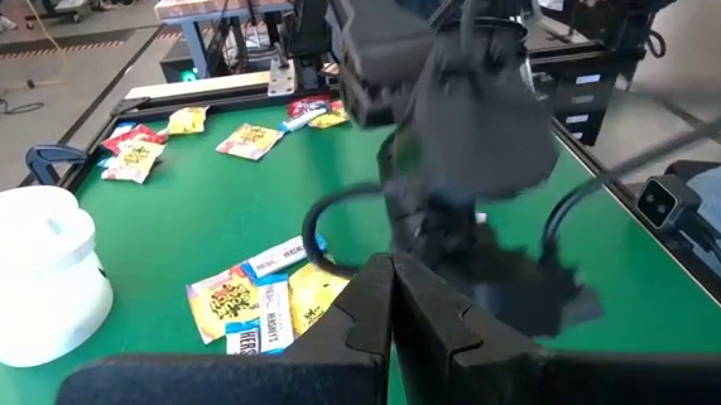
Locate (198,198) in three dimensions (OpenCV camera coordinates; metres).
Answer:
(-0.218, -0.005, 0.548)

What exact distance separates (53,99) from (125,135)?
333.8cm

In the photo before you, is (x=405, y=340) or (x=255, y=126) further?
(x=255, y=126)

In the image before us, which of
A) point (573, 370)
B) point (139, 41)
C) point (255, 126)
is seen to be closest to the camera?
point (573, 370)

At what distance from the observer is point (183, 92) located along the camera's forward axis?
0.809 meters

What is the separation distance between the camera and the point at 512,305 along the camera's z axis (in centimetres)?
18.9

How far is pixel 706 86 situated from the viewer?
2.332m

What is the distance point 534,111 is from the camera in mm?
180

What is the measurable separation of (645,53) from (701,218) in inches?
21.63

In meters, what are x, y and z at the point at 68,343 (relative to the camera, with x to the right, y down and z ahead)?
(-0.273, 0.132, 0.375)

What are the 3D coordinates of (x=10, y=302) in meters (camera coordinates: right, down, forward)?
(-0.283, 0.081, 0.325)

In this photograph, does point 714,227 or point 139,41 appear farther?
point 139,41

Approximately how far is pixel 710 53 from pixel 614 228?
116.82 inches

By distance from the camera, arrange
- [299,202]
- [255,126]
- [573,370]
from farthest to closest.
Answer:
[255,126], [299,202], [573,370]

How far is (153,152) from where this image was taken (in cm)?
62.4

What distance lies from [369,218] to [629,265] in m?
0.271

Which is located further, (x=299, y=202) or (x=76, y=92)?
(x=76, y=92)

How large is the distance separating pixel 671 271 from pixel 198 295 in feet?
1.514

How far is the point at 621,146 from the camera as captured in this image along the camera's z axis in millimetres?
1965

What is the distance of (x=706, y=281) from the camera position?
0.378 meters

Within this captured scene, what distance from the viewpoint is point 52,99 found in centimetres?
320.7

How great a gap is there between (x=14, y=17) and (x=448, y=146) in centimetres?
632.4

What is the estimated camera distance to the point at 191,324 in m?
0.393
